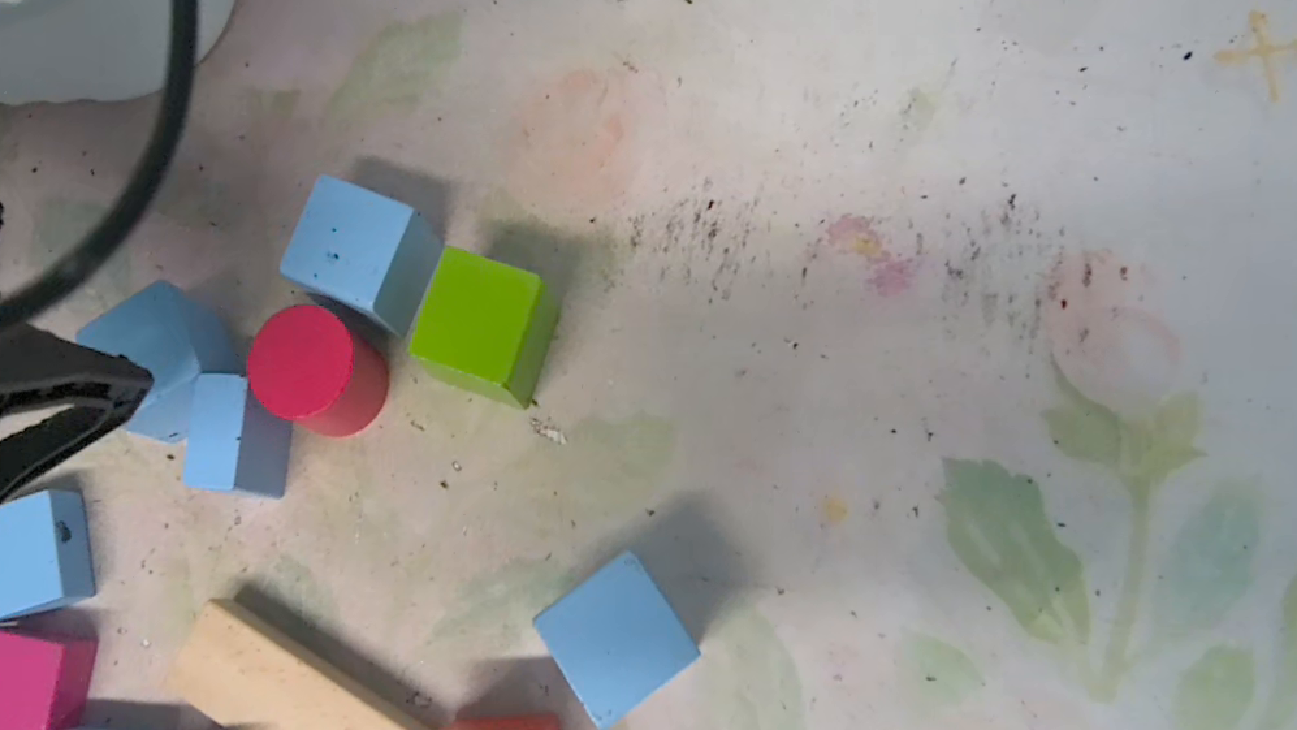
Using depth, how far is the blue cube located at (615, 636) from the red cylinder located at (312, 366)? Answer in cm. Round it. Use a full sentence.
Answer: The red cylinder located at (312, 366) lies at a distance from the blue cube located at (615, 636) of about 10 cm.
What's the actual width across the blue cube located at (615, 636)? Answer in cm. Round it. Use a full sentence.
Answer: The width across the blue cube located at (615, 636) works out to 3 cm.
Give the depth of the blue cube located at (615, 636) relative to the camera. Answer in cm. Round it. Use a full sentence.
Answer: The blue cube located at (615, 636) has a depth from the camera of 21 cm.
